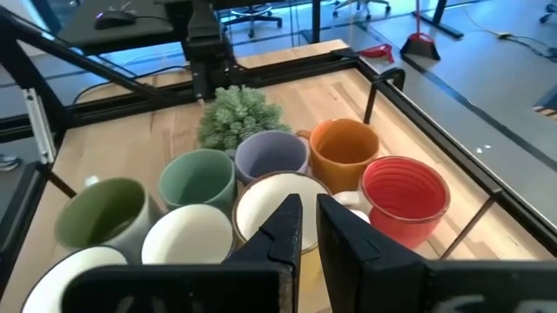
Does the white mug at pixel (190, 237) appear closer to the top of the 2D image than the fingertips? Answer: No.
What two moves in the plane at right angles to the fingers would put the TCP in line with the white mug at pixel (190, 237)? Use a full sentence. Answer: Before approaching the white mug at pixel (190, 237), the arm must first move 4.1 inches to the left and 4.5 inches down.
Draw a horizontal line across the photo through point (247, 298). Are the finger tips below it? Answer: No.
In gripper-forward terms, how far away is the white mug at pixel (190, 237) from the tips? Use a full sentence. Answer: In the pointing direction, the distance still to close between the jaws and the white mug at pixel (190, 237) is 5.4 inches.
